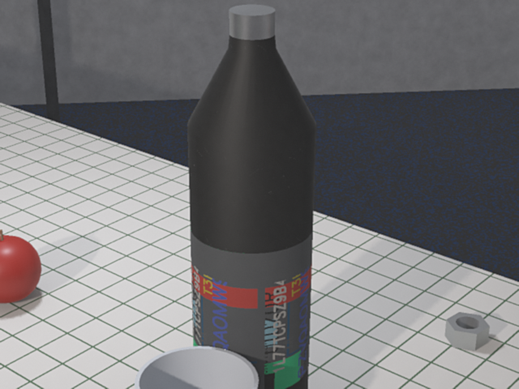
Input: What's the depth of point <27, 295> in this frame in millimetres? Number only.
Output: 910
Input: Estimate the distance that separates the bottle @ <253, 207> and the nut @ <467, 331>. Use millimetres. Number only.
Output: 279
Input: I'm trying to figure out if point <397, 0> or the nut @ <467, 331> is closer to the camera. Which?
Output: nut @ <467, 331>
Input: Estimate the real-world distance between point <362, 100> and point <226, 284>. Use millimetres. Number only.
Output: 3668
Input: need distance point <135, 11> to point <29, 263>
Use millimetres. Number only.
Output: 3343
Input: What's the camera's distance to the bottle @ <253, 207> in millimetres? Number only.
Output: 657
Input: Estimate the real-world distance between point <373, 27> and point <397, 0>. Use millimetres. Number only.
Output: 154
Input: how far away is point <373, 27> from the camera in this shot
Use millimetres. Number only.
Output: 4271
